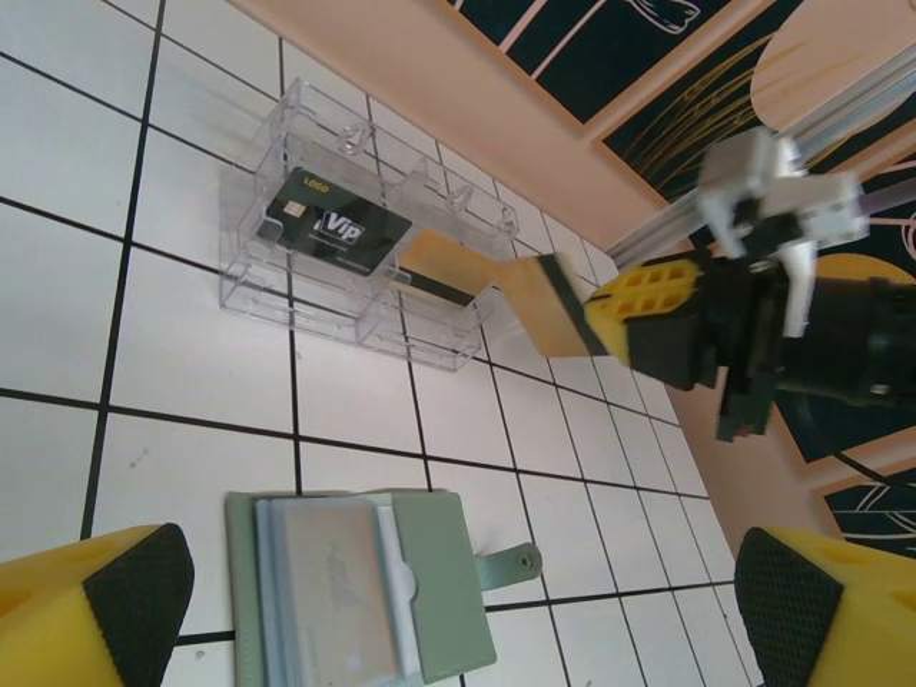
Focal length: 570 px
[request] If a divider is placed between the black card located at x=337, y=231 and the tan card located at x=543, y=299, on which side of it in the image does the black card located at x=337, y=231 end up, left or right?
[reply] Left
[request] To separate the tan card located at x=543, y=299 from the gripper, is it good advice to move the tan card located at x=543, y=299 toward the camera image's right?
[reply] Yes
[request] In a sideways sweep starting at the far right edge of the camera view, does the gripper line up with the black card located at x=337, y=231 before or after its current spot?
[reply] After
